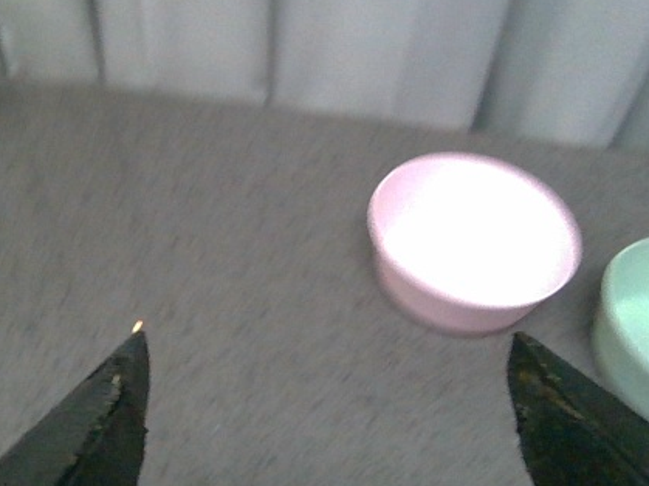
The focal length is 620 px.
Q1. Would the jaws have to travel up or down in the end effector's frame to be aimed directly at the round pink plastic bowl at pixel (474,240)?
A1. Down.

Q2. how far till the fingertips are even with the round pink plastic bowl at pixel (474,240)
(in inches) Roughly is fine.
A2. Approximately 10 in.

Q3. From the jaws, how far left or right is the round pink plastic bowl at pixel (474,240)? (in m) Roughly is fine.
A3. Right: 0.13 m.

